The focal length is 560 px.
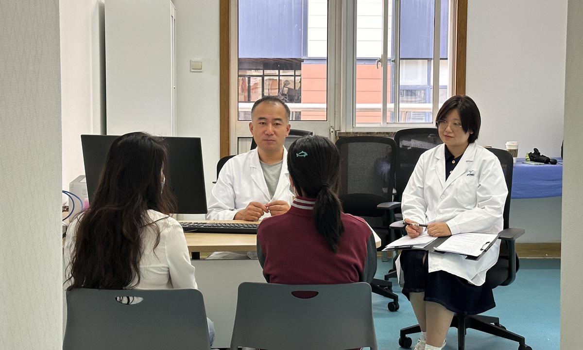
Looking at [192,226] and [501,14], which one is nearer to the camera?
[192,226]

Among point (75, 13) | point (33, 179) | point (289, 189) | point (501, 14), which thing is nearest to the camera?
point (33, 179)

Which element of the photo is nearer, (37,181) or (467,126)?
(37,181)

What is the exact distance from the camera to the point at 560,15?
4578mm

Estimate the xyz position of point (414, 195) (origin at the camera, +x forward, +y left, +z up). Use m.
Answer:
(2.95, -0.64, -0.11)

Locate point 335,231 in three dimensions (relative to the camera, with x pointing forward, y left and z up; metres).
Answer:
(1.66, -0.13, -0.17)

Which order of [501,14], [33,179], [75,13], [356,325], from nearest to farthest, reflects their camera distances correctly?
[33,179], [356,325], [75,13], [501,14]

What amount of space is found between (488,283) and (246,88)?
110 inches

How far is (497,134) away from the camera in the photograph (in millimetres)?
4629

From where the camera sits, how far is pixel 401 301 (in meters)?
3.59

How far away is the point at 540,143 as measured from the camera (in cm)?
465

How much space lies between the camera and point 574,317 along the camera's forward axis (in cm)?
116

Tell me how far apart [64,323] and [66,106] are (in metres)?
1.49

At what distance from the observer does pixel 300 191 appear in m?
1.77

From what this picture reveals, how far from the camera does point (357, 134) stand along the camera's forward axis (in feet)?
15.4

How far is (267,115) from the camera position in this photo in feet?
9.01

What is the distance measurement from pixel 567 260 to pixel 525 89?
3769mm

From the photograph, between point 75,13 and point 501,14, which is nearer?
point 75,13

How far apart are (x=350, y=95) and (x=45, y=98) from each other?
3835 millimetres

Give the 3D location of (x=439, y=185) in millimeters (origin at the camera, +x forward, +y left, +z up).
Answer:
(2857, -750, -53)

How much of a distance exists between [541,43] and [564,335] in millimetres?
3932

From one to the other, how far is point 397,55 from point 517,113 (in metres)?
1.09

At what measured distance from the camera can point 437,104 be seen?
4781 millimetres
